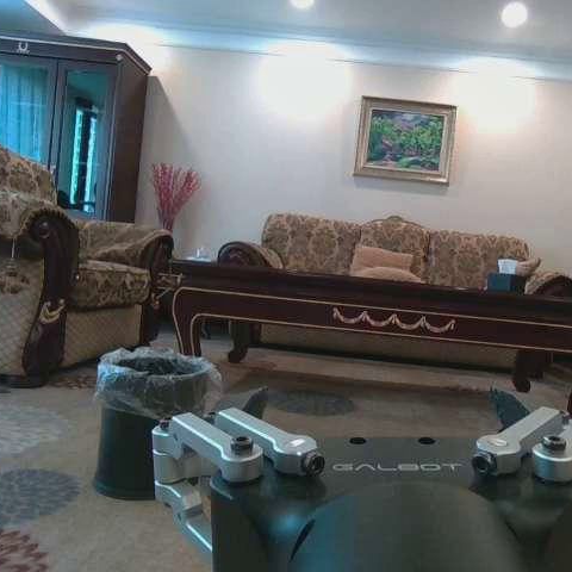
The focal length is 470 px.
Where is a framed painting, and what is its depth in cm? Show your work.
Position in the image: (404, 136)
Edge pixels: (359, 135), (451, 145)
Apparent size = sqrt((451 - 359)^2 + (145 - 135)^2) = 93 px
Actual size: about 76.7 cm
Distance = focal length * actual size / apparent size = 470 * 76.7 / 93 = 387.6 cm
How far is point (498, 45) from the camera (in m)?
3.78
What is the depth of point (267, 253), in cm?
323.7
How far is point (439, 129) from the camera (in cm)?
384.1
